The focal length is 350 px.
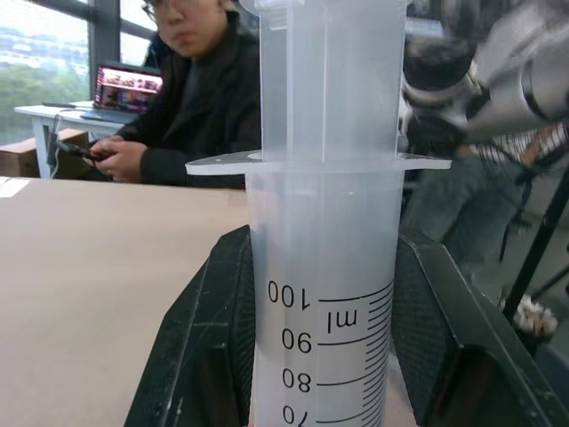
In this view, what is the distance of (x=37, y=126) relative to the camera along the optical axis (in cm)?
119.4

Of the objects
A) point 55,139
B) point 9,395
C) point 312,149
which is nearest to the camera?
point 312,149

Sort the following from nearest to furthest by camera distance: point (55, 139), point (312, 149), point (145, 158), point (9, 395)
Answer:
point (312, 149) → point (9, 395) → point (145, 158) → point (55, 139)

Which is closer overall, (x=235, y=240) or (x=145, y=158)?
(x=235, y=240)

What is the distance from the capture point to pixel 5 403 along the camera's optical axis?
0.185 metres

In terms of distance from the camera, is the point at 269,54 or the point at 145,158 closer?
the point at 269,54

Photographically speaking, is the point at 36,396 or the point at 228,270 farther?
the point at 36,396

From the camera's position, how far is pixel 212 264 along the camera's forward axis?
0.077 metres

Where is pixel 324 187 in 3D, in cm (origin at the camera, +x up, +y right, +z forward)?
(0.6, 0.8, 7.2)

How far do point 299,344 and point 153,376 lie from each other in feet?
0.111

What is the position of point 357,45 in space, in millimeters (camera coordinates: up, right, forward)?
(34, 14, 71)

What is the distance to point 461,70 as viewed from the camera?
0.902 feet

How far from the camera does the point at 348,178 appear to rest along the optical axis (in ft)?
0.236

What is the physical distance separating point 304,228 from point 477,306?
3.5 cm

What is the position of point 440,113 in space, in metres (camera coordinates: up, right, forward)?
(0.088, 0.133, 0.301)

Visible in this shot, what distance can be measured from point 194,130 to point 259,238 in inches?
31.39

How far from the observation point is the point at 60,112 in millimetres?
1189

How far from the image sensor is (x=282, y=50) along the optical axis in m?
0.073

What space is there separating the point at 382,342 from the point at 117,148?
0.806 metres

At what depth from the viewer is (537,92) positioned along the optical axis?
10.44 inches

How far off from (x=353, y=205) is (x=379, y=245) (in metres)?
0.011

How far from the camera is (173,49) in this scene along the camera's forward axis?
811 millimetres

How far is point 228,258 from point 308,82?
0.042 m
